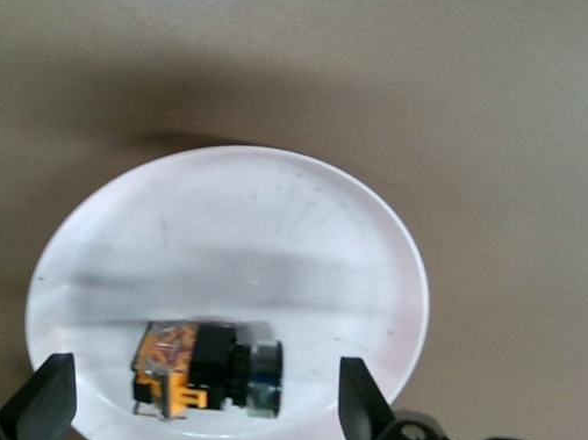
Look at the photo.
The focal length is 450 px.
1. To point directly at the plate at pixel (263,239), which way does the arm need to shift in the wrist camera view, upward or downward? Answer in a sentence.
To point right at the plate, the image-frame shift for the gripper is up.
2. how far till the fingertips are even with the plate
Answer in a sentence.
Looking down the gripper's axis, the fingertips are behind the plate by 2.1 inches.
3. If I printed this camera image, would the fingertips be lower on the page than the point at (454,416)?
No.
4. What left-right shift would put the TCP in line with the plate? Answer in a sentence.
The arm's lateral step to align the jaws with the plate is 0.9 inches to the right.
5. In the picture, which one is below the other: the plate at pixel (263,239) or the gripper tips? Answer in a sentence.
In the picture, the gripper tips are below the plate at pixel (263,239).
